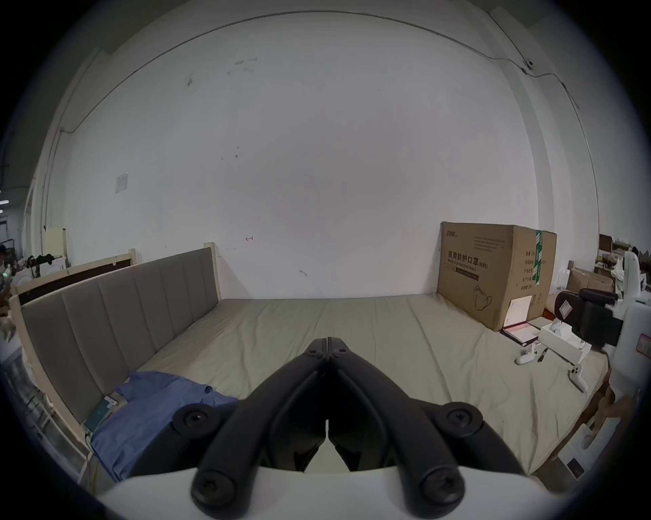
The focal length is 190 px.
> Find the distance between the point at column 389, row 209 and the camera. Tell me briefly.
Somewhere near 1.111 m.
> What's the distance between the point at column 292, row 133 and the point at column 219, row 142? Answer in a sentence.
They're about 0.497 m apart.
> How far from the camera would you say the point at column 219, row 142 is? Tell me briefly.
Roughly 0.991 m from the viewpoint.
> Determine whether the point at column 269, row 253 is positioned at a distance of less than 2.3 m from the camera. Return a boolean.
true
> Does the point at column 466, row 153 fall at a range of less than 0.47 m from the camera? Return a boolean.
false
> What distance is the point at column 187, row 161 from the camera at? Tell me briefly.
Roughly 0.998 m.
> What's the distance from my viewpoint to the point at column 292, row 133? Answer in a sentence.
It's roughly 1.005 m from the lens.
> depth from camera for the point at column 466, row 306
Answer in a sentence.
The depth is 0.878 m.
